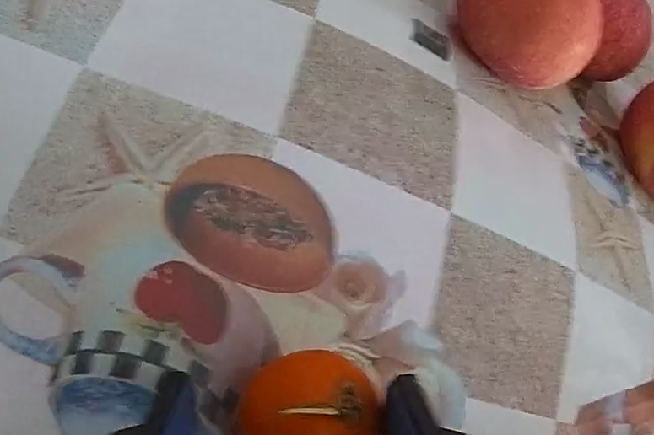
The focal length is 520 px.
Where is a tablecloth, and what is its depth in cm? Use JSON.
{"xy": [190, 10], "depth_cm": 16.9}
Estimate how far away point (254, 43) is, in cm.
17.4
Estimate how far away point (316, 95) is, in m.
0.17
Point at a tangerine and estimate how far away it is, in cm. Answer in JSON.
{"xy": [309, 421], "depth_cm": 10.9}
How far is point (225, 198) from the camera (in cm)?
15.1
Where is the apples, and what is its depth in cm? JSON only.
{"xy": [528, 17], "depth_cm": 18.8}
